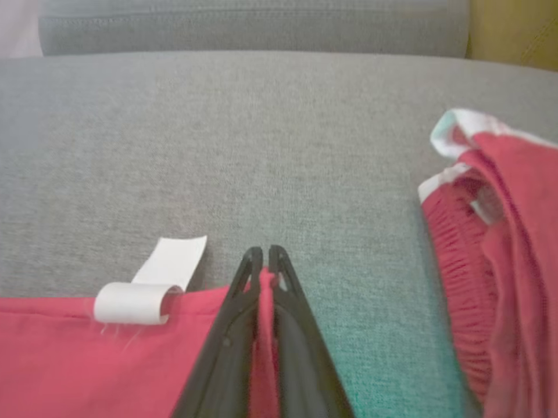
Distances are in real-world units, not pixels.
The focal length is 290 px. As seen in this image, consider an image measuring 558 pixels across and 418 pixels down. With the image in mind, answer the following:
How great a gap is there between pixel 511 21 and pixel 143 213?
0.438 m

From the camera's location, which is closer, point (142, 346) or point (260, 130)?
point (142, 346)

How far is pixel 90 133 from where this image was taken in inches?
6.80

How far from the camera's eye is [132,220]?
14.0cm

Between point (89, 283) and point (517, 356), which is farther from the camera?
point (89, 283)

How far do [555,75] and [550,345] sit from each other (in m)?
0.283

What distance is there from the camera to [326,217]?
0.147 m

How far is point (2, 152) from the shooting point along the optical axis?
0.535 feet

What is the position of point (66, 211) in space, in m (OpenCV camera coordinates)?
(-0.111, 0.001, 0.142)

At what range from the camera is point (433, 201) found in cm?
13.5

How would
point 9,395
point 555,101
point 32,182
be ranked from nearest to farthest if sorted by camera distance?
point 9,395
point 32,182
point 555,101

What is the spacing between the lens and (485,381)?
9.6cm

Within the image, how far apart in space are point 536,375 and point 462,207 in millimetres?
63

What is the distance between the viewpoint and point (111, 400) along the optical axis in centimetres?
9.3

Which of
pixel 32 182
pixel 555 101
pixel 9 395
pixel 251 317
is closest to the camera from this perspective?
pixel 251 317

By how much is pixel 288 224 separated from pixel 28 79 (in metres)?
0.228

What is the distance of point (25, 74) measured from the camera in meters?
0.210

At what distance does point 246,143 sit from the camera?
6.77 inches

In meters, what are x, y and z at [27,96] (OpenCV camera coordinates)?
(-0.179, -0.081, 0.194)

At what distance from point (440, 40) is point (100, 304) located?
425mm

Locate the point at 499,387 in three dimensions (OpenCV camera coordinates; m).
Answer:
(0.069, 0.056, 0.087)

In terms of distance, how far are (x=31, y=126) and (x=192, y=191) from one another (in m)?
0.125

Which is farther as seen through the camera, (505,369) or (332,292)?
(332,292)
